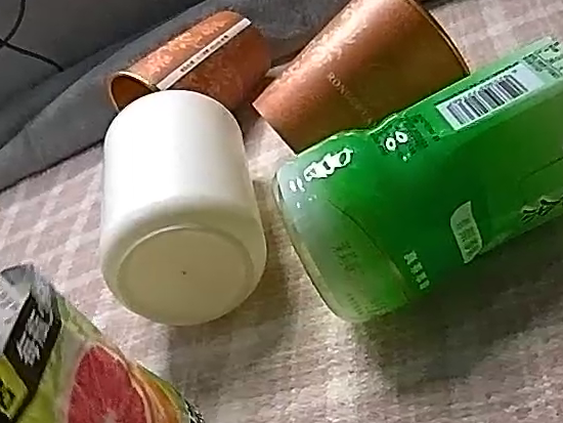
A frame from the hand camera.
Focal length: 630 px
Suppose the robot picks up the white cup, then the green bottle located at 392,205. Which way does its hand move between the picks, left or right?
Right.
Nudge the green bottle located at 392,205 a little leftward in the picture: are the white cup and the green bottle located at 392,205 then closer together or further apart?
Closer together.
